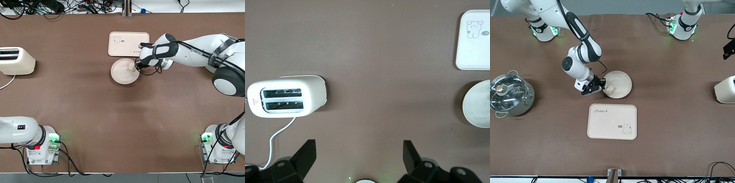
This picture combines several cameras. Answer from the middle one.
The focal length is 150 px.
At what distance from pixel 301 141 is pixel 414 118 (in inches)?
20.64

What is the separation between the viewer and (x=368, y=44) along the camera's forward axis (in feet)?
1.94

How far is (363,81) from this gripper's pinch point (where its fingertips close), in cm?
46.9

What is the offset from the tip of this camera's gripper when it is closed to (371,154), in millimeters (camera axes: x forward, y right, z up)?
(515, 23, -221)

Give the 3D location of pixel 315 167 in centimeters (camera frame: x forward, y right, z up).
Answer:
(70.1, -25.4, -35.4)

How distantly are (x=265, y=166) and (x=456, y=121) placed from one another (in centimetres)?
90.5

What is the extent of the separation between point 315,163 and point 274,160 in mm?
202

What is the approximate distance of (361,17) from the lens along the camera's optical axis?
1.882 ft

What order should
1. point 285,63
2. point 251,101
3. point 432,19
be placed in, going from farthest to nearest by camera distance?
point 285,63 → point 432,19 → point 251,101

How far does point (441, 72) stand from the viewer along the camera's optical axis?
1.976 feet

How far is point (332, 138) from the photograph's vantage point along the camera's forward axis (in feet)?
2.20

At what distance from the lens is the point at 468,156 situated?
0.67 m

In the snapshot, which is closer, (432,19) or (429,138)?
(432,19)

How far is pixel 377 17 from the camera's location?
57.2 cm

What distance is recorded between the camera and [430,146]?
0.66m

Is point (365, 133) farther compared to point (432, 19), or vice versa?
point (365, 133)

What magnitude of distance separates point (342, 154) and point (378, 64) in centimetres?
43.7

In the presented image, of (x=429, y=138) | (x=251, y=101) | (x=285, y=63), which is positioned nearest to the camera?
(x=251, y=101)

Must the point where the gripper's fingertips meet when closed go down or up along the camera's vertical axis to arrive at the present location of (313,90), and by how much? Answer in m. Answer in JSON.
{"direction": "up", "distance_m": 0.073}

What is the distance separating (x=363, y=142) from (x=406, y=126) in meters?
0.20

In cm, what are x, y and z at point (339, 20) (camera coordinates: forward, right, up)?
(57.9, -11.7, 28.5)

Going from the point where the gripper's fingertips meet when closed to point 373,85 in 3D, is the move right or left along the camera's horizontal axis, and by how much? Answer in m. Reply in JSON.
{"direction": "right", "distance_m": 0.030}

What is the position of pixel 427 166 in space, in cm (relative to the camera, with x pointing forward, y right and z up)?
(10.2, 4.0, -5.1)

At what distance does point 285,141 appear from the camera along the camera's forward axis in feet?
2.23

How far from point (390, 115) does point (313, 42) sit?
43.9 centimetres

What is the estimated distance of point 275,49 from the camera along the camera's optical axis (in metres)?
0.61
